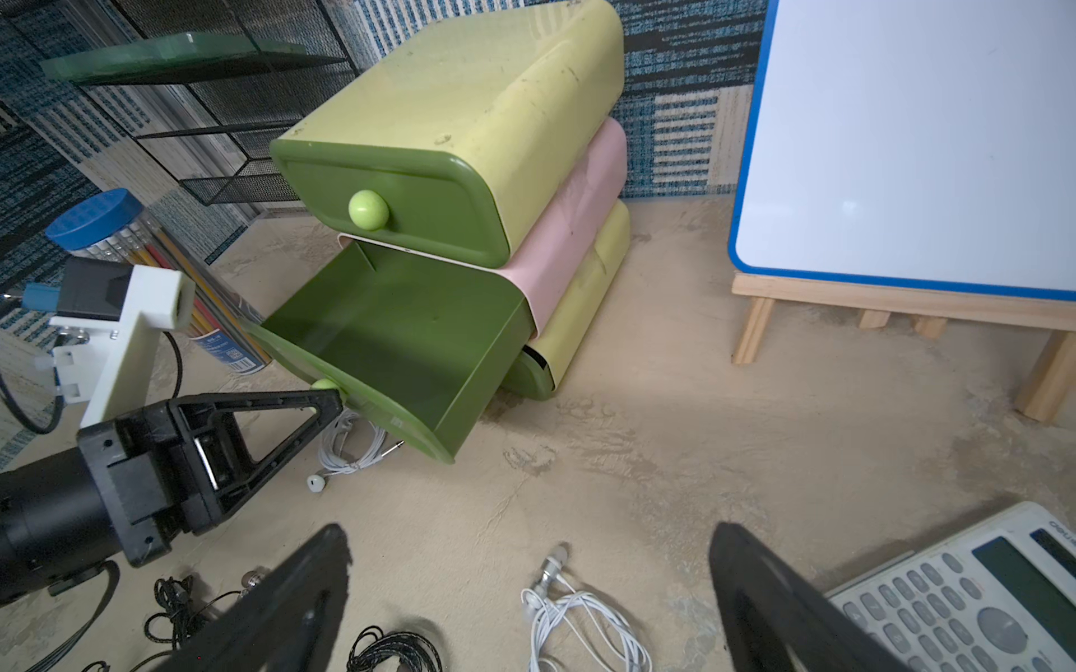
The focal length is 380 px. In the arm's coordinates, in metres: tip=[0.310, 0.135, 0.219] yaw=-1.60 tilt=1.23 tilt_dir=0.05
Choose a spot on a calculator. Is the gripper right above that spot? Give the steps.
Calculator: at (961, 607)
Going straight down, the gripper lands at: (600, 651)
Gap right in the image ~ 0.202 m
Gap up in the image ~ 0.015 m
Image right, in the arm's axes = (cos(yaw), sin(yaw)) = (cos(-1.60), sin(-1.60)) = (-0.029, -1.000)
Image up, in the arm's axes = (-sin(yaw), cos(yaw)) = (1.000, -0.029)
Move = gap right * image right + gap up * image up = 0.202 * (-0.029, -1.000) + 0.015 * (1.000, -0.029) = (0.009, -0.202) m
Target = tip + move = (0.310, 0.135) + (0.009, -0.202) = (0.319, -0.067) m
Length of the move = sqrt(0.009**2 + (-0.202)**2) = 0.202 m
Lined up (within 0.02 m)? 0.202 >= 0.02, so no
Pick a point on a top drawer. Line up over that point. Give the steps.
Top drawer: at (461, 129)
Going straight down, the gripper lands at: (600, 651)
Gap right in the image ~ -0.034 m
Gap up in the image ~ 0.183 m
Image right, in the arm's axes = (cos(yaw), sin(yaw)) = (cos(-1.60), sin(-1.60)) = (-0.029, -1.000)
Image up, in the arm's axes = (-sin(yaw), cos(yaw)) = (1.000, -0.029)
Move = gap right * image right + gap up * image up = -0.034 * (-0.029, -1.000) + 0.183 * (1.000, -0.029) = (0.184, 0.029) m
Target = tip + move = (0.310, 0.135) + (0.184, 0.029) = (0.494, 0.164) m
Length of the move = sqrt(0.184**2 + 0.029**2) = 0.186 m
Already lined up (within 0.02 m)? 0.186 >= 0.02, so no
